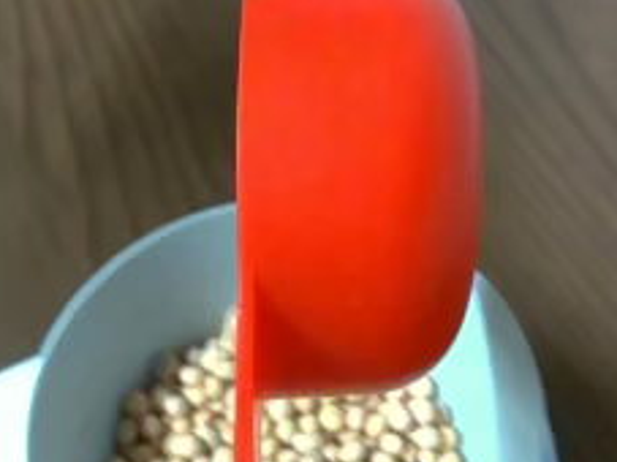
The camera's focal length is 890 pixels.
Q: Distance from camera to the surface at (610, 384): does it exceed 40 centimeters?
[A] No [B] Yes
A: A
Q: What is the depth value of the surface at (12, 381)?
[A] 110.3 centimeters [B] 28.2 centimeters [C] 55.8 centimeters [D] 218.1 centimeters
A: B
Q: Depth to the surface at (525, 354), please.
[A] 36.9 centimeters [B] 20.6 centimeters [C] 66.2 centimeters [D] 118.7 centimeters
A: B
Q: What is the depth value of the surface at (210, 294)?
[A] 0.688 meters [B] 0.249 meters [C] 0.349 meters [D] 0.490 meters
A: B
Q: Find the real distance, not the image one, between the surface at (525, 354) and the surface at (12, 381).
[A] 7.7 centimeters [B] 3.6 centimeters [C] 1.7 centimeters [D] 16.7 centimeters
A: D
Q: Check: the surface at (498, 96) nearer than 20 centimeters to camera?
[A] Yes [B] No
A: B
